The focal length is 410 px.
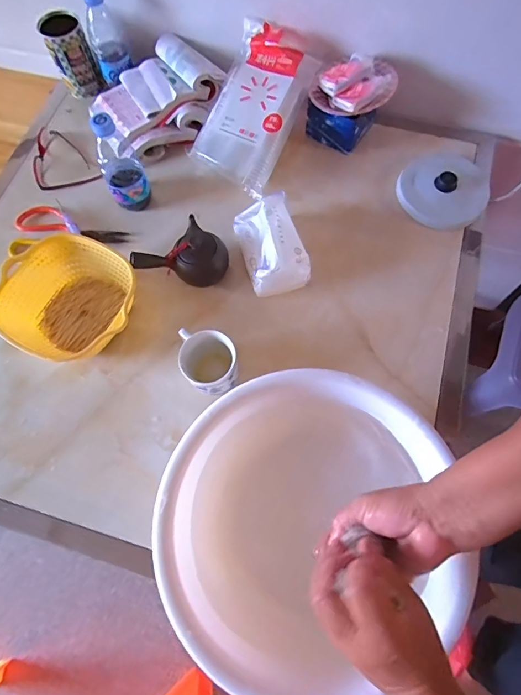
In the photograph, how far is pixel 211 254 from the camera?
2.016 feet

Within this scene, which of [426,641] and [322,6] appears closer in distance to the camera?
[426,641]

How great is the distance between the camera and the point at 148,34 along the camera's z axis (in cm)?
77.4

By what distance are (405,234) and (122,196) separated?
477mm

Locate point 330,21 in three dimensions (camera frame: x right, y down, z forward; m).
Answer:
(0.119, -0.551, 0.693)

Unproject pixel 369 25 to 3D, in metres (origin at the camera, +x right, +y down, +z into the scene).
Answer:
(0.182, -0.534, 0.678)

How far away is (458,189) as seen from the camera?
68.5 cm

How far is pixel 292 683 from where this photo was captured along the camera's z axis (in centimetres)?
41.7

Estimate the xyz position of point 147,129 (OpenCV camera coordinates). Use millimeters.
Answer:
(-196, -379, 724)

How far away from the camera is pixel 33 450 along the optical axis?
0.587m

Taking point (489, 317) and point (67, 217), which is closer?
point (67, 217)

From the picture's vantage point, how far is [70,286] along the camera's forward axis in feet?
2.167

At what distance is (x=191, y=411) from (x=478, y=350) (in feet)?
3.134

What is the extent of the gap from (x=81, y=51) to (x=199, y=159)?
299 mm

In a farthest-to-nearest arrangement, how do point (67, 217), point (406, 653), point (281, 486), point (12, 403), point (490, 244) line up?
point (490, 244) → point (67, 217) → point (12, 403) → point (281, 486) → point (406, 653)

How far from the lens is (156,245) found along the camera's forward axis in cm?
68.9

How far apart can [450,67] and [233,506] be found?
2.593 ft

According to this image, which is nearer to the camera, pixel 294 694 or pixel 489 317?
pixel 294 694

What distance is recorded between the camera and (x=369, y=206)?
72.3 centimetres

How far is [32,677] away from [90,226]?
42.13 inches

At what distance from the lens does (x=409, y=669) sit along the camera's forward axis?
0.286 m

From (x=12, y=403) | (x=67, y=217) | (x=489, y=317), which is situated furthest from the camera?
(x=489, y=317)

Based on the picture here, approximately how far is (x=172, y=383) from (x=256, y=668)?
358 mm
